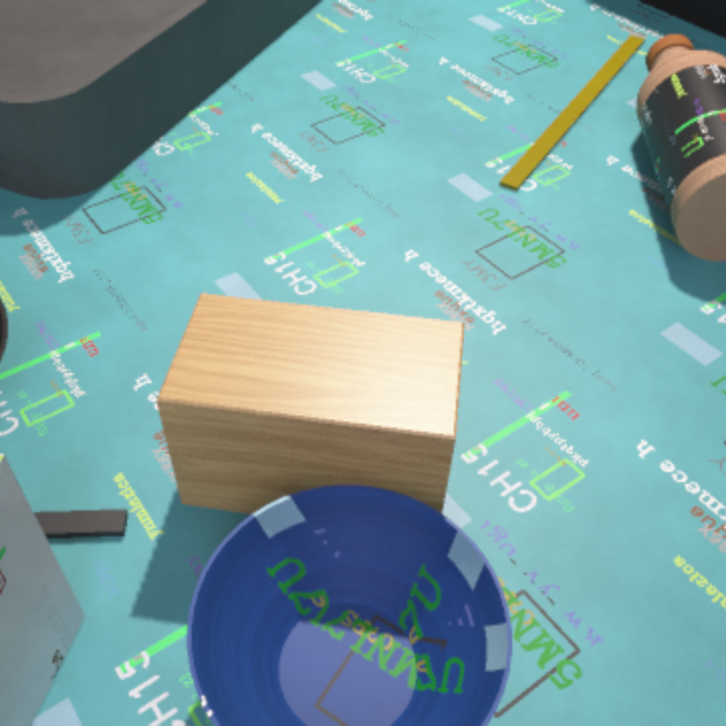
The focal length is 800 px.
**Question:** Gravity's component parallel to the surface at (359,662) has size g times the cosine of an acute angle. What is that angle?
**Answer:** 90°

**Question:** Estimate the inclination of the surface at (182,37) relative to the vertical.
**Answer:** 0°

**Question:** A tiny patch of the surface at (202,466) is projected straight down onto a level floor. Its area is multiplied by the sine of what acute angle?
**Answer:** 0°

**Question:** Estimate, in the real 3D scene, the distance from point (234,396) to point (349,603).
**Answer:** 3.5 inches

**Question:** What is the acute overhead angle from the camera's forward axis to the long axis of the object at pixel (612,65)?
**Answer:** 30°

